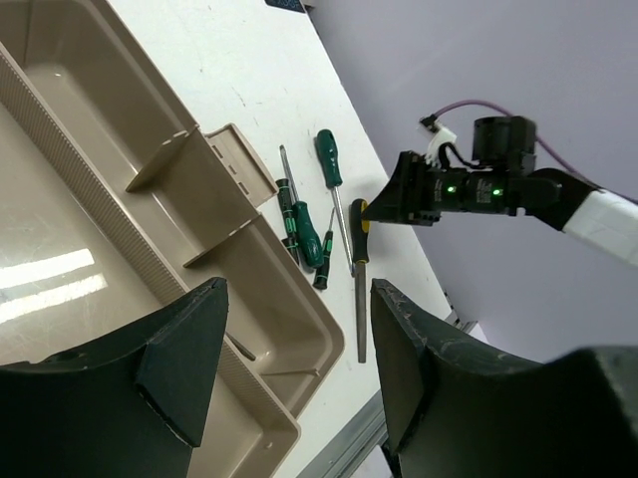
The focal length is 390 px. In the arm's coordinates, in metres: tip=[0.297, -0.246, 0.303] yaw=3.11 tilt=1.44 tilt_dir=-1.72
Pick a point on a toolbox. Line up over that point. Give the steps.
Toolbox: at (91, 130)
Where the gripper would land: (93, 381)
Error right in the image: about -0.070 m
Error up in the image: about 0.244 m
Image right, in the arm's axes = (cos(yaw), sin(yaw)) = (cos(3.11), sin(3.11)) = (-1.000, 0.032)
Image up, in the arm's axes = (-sin(yaw), cos(yaw)) = (-0.032, -1.000)
Move = error right * image right + error up * image up = -0.070 * (-1.000, 0.032) + 0.244 * (-0.032, -1.000) = (0.062, -0.246) m
New position = tip + move = (0.297, -0.246) + (0.062, -0.246) = (0.359, -0.492) m
Distance to move = sqrt(0.062^2 + (-0.246)^2) = 0.254 m
Lined up to begin with (within 0.02 m)? 0.254 >= 0.02, so no
